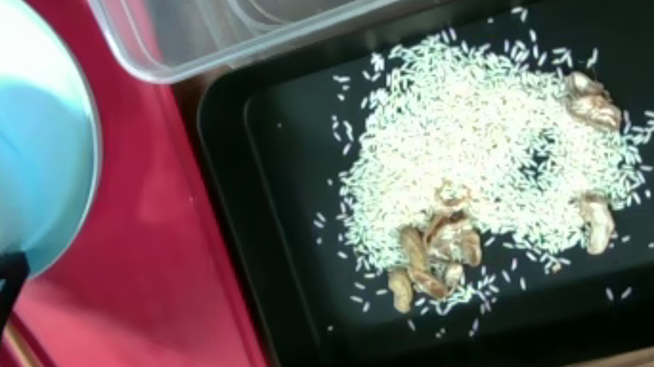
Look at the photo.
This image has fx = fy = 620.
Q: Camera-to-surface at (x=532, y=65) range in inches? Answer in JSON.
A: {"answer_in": 12.2}
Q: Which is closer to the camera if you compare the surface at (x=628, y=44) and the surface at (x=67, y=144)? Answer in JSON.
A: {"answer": "surface at (x=628, y=44)"}
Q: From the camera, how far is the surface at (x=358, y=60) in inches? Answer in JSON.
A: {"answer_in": 13.0}
